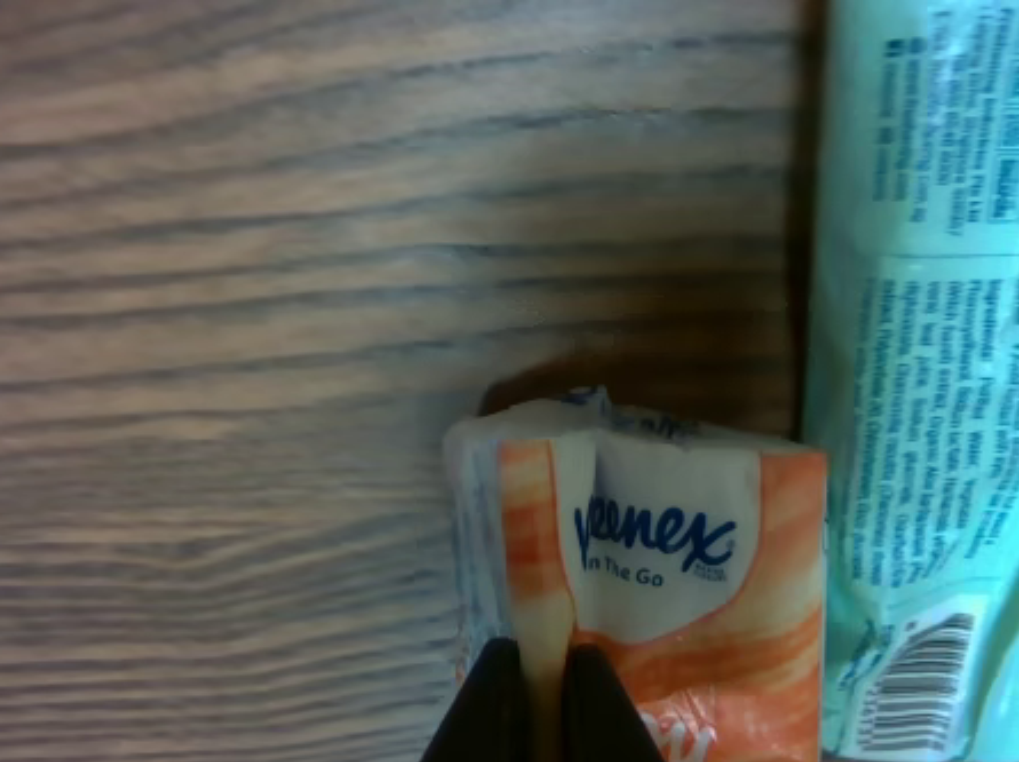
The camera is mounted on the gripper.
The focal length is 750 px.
Input: Not the length, the width: how wide is the white barcode label (centimetres)? Tell me briefly.
Output: To grasp the white barcode label, the gripper must open about 1.3 centimeters.
Input: Depth estimate for the white barcode label, please. Give it in centimetres. Tell me briefly.
Output: From the viewpoint of this photo, the white barcode label is 10.8 centimeters away.
